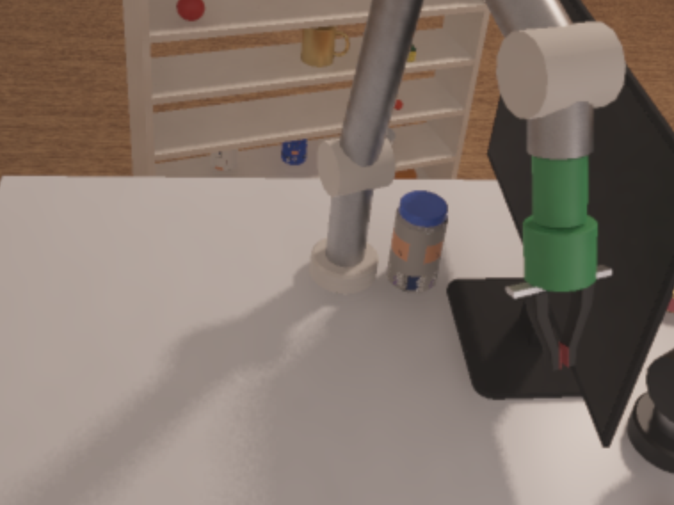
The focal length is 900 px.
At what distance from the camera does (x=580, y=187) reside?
754mm

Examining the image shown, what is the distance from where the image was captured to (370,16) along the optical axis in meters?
0.981

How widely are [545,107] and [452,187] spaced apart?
768 mm

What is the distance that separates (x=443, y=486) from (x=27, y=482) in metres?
0.449

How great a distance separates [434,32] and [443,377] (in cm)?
146.2

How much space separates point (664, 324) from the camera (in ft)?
4.149

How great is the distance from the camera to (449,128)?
2.508 m

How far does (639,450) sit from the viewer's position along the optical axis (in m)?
1.079

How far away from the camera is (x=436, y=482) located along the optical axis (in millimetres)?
1033

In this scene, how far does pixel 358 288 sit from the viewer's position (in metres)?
1.255

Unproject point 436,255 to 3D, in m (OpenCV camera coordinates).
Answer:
(0.136, 0.004, 1.232)

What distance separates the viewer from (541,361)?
117.6 cm

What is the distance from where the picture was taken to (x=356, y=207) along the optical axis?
118.3 centimetres

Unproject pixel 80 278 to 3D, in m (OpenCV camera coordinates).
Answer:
(-0.342, 0.034, 1.242)

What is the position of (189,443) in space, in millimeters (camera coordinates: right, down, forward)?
(-166, 215, 1050)
